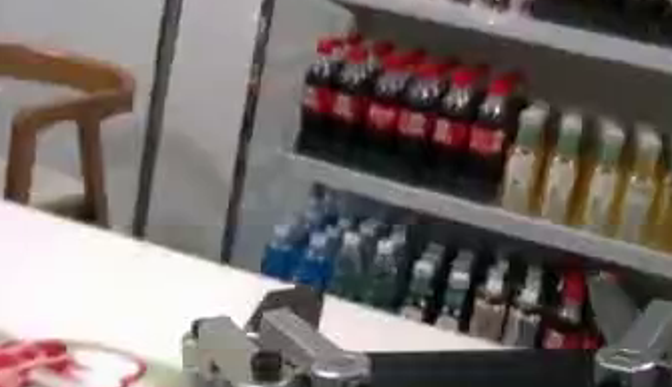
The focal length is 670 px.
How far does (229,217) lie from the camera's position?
1.310 meters

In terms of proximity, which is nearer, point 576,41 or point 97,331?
point 97,331

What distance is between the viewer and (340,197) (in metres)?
1.586

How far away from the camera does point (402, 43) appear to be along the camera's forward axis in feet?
5.195

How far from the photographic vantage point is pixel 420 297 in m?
1.321

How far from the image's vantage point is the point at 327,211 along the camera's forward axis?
1566 millimetres

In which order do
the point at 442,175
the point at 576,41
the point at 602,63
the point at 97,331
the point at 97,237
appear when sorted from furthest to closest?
the point at 602,63, the point at 442,175, the point at 576,41, the point at 97,237, the point at 97,331

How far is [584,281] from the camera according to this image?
49.12 inches

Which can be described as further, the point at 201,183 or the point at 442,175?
the point at 201,183

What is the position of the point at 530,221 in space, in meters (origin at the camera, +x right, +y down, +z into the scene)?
(0.359, 0.052, 1.191)

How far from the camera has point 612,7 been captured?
3.821ft

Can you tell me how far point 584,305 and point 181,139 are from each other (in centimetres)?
136.4

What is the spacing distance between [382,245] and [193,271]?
30.87 inches

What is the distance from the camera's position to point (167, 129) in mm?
2146

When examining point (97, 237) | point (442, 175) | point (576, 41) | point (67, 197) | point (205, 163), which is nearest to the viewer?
point (97, 237)

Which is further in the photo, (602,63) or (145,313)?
(602,63)

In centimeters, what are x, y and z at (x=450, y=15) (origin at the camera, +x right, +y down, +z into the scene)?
(21.6, -33.7, 122.4)

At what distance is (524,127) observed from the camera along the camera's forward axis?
3.980ft

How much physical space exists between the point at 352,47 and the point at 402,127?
244mm

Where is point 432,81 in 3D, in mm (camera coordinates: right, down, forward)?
(188, -218, 1273)

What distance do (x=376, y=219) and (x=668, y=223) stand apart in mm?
607

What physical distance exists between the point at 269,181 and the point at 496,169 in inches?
18.23

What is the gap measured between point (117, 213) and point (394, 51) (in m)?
1.195
